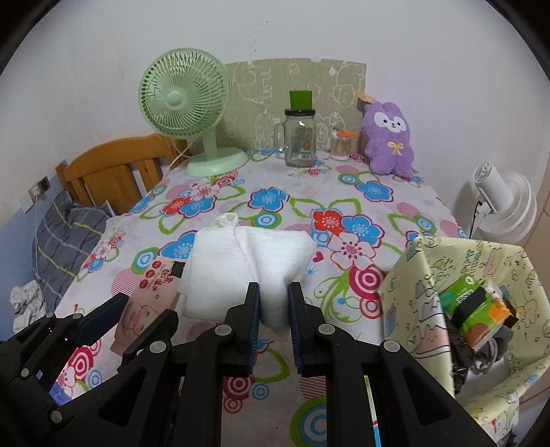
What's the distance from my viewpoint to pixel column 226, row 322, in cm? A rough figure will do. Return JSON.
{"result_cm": 8}
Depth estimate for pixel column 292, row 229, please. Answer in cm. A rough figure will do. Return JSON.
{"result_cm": 32}
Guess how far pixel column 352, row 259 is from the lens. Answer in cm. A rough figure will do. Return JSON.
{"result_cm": 26}
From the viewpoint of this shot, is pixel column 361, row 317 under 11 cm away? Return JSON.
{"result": false}
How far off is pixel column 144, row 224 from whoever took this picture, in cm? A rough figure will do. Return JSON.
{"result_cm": 36}
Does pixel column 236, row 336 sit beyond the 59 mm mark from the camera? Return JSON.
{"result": true}
